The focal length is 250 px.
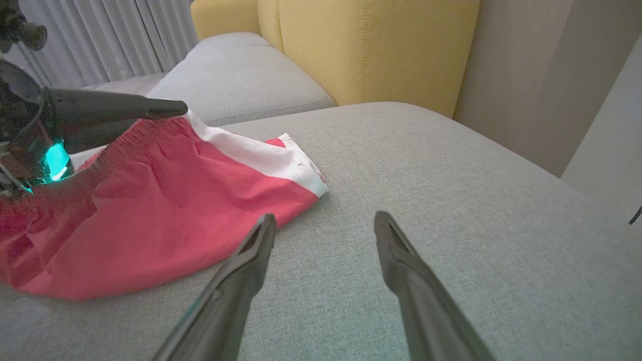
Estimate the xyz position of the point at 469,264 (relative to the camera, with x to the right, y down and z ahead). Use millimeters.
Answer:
(109, 47, 180)

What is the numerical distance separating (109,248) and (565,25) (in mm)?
720

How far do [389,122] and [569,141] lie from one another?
51.1cm

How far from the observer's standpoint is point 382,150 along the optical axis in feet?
0.998

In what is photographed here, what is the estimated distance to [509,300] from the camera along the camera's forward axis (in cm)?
16.0

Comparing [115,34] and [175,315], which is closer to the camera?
[175,315]

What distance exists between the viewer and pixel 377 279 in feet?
0.573

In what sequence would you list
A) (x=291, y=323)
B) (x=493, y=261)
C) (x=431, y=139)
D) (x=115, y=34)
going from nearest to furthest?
(x=291, y=323), (x=493, y=261), (x=431, y=139), (x=115, y=34)

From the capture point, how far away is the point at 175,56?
116.28 inches

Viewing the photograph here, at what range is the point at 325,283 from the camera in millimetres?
173

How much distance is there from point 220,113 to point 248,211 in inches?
18.10

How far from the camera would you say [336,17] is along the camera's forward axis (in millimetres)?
588

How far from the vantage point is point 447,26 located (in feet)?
1.728

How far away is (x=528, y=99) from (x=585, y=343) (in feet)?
1.815

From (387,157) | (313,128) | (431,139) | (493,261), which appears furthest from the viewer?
(313,128)

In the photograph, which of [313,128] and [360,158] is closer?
[360,158]

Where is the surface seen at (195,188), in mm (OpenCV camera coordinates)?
(-103, -10, 202)

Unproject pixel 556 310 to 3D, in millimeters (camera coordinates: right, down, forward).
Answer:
(153, 72, 153)

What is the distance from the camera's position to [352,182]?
255 millimetres

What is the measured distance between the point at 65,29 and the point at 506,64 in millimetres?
4074

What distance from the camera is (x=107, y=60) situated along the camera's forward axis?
9.079ft

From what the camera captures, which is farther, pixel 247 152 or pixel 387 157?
pixel 387 157

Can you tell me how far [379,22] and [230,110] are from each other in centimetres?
37.6
